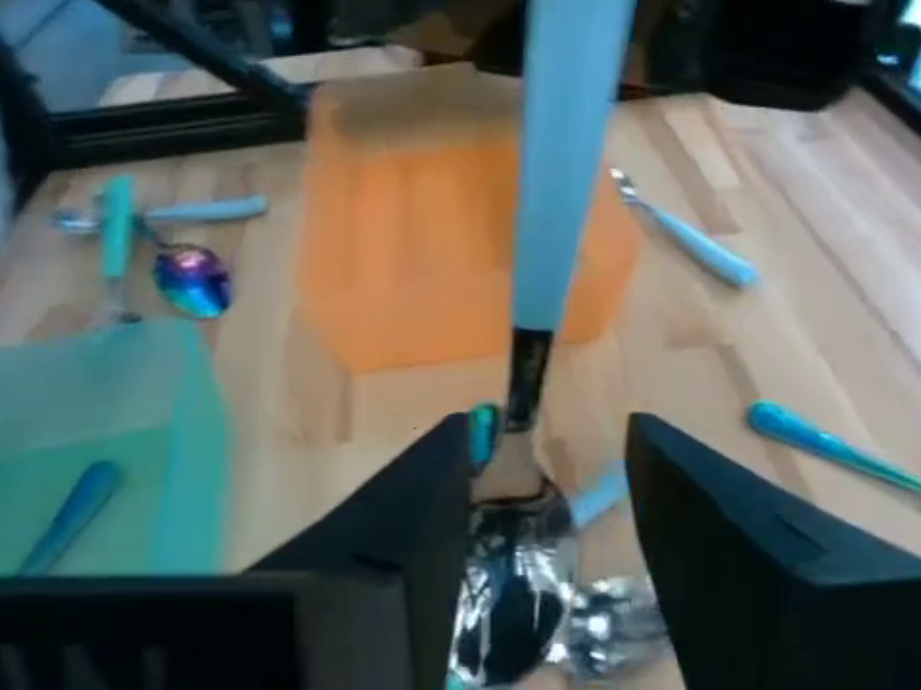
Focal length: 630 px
If a push sent the pale blue-handled spoon at (774,420) sliding toward the handle at (96,485), which direction would it head from the camera's viewpoint, left or right?
Left.
Is the handle at (96,485) the wrong answer to 'which is more to the right in this image, the handle at (96,485) or the pale blue-handled spoon at (774,420)?'
Yes.
